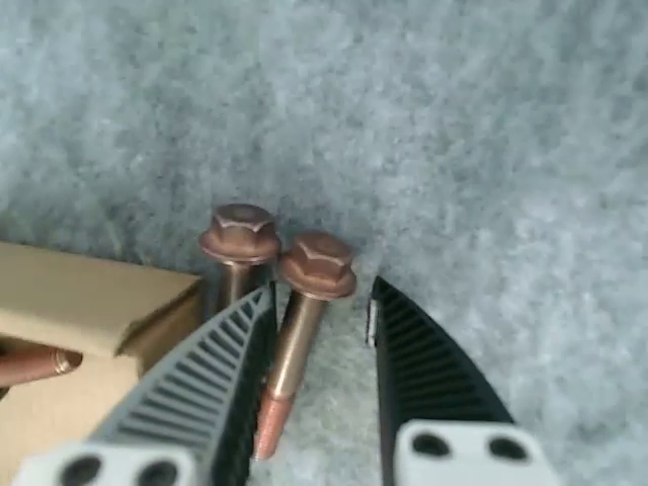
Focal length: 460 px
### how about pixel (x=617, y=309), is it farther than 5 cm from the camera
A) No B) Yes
B)

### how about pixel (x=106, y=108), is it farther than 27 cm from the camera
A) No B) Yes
A)

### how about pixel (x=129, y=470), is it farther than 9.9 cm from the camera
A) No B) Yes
A)

